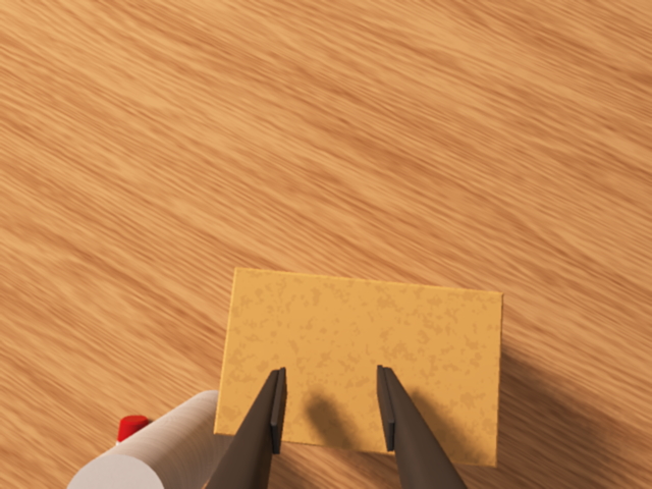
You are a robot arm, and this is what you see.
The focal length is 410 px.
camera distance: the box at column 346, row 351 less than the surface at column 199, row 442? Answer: Yes.
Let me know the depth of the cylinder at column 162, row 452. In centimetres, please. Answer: Around 12.4 centimeters.
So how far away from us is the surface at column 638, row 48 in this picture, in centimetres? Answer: About 21.3 centimeters from the camera.
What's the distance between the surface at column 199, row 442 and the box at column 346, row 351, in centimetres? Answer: Estimated: 6.7 centimeters.
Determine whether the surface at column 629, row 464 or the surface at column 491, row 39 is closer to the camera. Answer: The surface at column 629, row 464, by the look of it.
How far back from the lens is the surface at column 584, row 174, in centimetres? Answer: It's roughly 20.5 centimeters from the lens.
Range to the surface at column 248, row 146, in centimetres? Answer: It's about 21.5 centimeters away.
